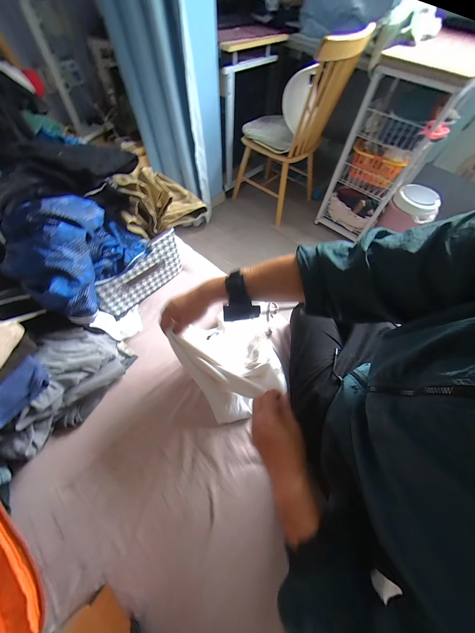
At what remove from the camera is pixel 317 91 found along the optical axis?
3.332 feet

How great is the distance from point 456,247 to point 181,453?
2.027 feet

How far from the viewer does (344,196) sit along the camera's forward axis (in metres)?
1.401

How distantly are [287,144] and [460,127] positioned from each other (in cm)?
97.5

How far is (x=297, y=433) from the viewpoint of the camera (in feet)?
1.047

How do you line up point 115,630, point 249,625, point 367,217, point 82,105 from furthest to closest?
point 367,217 > point 82,105 > point 249,625 > point 115,630

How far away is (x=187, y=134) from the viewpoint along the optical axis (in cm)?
104.7

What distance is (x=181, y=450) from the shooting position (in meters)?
0.504

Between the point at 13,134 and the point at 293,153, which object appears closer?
the point at 13,134

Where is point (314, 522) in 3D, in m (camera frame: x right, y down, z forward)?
(0.097, 0.258, 0.260)

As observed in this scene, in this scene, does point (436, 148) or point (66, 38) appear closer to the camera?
point (66, 38)

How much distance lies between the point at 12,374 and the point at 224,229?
1.326 m

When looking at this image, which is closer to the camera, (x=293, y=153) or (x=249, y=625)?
(x=249, y=625)

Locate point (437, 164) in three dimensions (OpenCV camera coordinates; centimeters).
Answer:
(128.4, -98.0, 133.7)

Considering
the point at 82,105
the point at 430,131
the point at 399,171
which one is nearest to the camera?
the point at 430,131

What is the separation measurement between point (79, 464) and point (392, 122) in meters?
1.661

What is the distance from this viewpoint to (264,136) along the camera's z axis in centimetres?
122.5

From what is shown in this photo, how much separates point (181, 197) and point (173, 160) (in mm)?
638

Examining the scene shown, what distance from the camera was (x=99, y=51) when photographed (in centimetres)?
98.8

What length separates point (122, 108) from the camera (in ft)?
3.631

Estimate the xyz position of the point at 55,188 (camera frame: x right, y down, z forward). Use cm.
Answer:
(-40.5, -28.4, 46.2)

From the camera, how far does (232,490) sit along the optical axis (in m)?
0.466

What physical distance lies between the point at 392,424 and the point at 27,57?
5.613 ft
